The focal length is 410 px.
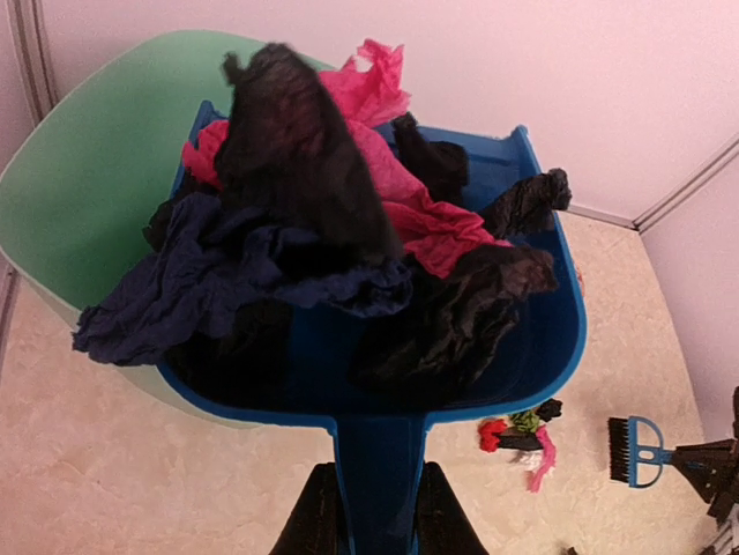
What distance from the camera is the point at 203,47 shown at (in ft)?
0.77

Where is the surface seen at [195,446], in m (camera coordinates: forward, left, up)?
(0.339, 0.165, -0.159)

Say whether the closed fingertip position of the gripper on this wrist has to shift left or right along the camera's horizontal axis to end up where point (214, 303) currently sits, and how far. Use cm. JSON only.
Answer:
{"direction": "left", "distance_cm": 3.3}

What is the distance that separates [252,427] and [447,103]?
46.6cm

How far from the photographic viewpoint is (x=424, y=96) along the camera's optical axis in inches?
19.84

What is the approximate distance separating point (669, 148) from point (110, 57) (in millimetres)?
927

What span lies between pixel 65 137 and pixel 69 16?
0.955ft

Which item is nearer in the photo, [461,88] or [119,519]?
[119,519]

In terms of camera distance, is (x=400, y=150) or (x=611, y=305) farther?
(x=611, y=305)

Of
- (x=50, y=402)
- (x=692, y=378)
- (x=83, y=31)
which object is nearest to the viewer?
(x=50, y=402)

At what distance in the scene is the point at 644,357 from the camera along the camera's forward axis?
2.026 ft

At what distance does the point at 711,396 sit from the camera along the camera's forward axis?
617 millimetres

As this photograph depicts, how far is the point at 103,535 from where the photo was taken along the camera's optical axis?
26.4cm

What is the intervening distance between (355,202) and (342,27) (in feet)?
1.42

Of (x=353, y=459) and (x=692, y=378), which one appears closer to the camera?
(x=353, y=459)

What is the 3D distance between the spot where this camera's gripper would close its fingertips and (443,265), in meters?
0.06

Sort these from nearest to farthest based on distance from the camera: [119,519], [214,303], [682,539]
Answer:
[214,303] → [119,519] → [682,539]

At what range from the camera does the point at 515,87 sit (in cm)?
49.6

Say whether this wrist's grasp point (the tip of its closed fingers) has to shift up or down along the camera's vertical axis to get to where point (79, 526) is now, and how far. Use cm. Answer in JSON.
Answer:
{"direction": "down", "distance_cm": 17.7}

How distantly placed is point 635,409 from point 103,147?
2.496ft

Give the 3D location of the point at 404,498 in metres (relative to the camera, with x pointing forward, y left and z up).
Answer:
(0.077, -0.007, -0.046)

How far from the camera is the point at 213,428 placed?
13.91 inches

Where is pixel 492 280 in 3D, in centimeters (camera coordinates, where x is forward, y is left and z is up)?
(9.2, -2.8, 0.0)

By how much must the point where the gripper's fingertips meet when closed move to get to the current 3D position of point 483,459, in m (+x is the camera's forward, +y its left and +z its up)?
(0.337, -0.129, -0.160)

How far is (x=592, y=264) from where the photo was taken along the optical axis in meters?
0.68

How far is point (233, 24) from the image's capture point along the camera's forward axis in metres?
0.37

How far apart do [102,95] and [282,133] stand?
0.21m
